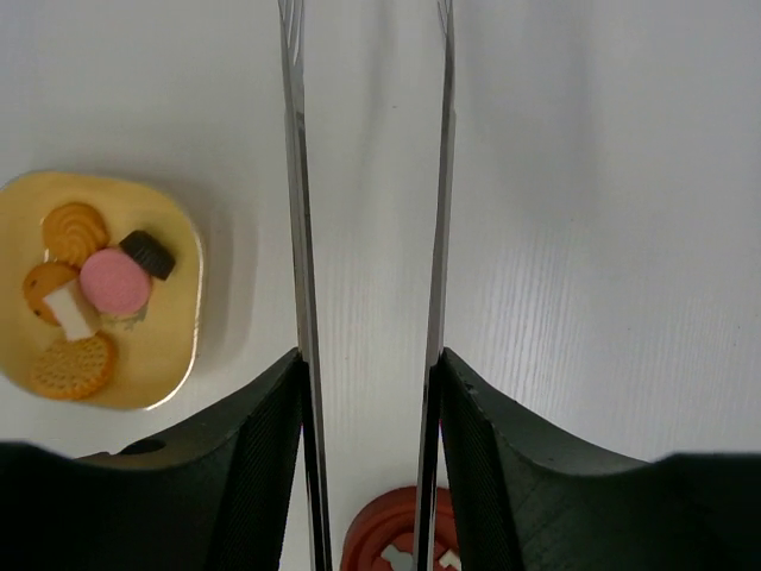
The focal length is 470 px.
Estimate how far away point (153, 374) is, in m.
0.307
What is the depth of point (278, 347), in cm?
31.4
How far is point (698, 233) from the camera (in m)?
0.285
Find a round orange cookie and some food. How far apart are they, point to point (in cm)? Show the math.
Round orange cookie: at (75, 232), depth ≈ 30.1 cm
Food: at (73, 369), depth ≈ 29.3 cm
Offset across the image ≈ 8.8 cm
Depth offset = 30.1 - 29.3 = 0.8 cm
Distance = √(offset across the image² + depth offset²) = √(8.8² + 0.8²) = 8.8 cm
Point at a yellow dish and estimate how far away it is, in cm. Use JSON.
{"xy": [157, 339], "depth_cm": 31.6}
